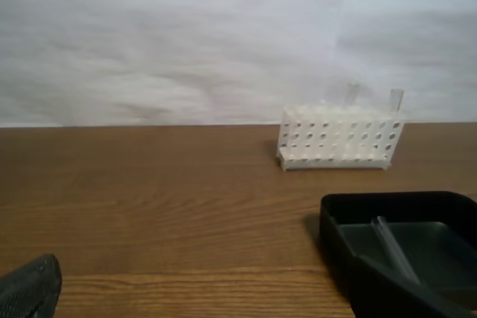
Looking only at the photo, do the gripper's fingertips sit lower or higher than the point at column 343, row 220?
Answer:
In the photo, the gripper's fingertips appear lower than the point at column 343, row 220.
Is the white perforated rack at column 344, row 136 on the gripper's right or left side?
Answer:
With respect to the fingers, the white perforated rack at column 344, row 136 is located on the right.
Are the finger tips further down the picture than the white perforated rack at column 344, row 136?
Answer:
Yes.
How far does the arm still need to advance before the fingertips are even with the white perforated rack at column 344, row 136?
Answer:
Looking down the gripper's axis, the fingertips are behind the white perforated rack at column 344, row 136 by 36.3 centimetres.
